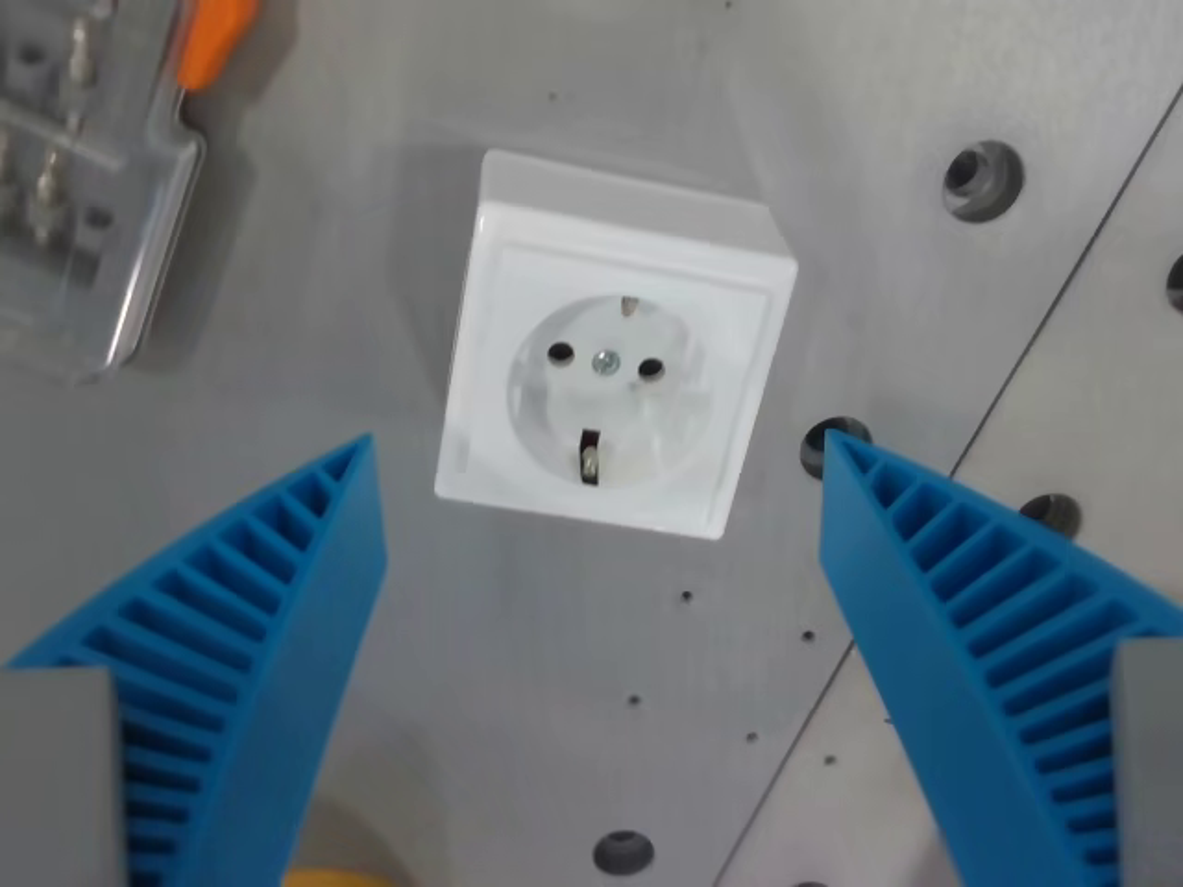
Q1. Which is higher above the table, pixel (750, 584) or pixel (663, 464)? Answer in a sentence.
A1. Of pixel (750, 584) and pixel (663, 464), pixel (663, 464) is higher.

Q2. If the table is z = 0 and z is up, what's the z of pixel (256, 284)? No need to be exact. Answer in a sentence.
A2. Relative to the table, the height of pixel (256, 284) is 0 inches.

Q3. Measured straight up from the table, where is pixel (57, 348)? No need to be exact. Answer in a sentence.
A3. Relative to the table, the height of pixel (57, 348) is 1 inch.

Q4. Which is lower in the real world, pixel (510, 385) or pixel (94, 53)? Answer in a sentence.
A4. The one that's lower is pixel (94, 53).

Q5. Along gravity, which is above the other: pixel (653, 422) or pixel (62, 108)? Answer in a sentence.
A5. The one that's higher is pixel (653, 422).

